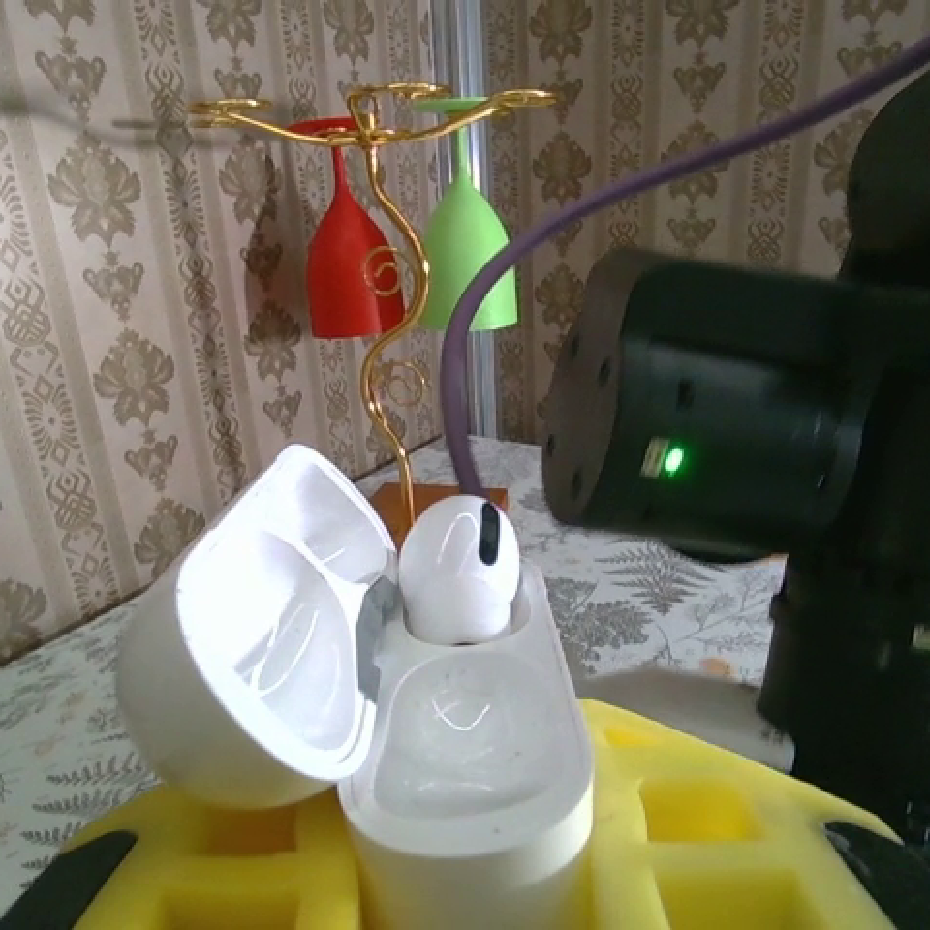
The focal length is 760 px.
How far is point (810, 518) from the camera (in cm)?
17.0
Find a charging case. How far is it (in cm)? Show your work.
Location: (276, 682)
Endpoints: (179, 559), (587, 834)
Span in pixels = sqrt((587 - 179)^2 + (834 - 559)^2) = 492 px
Actual span ≈ 3.8 cm
Depth = focal length * actual span / span in pixels = 760 * 3.8 / 492 = 5.9 cm
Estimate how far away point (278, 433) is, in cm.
69.9
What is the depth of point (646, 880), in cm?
5.6
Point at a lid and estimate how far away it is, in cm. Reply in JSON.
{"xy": [285, 595], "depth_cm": 7.1}
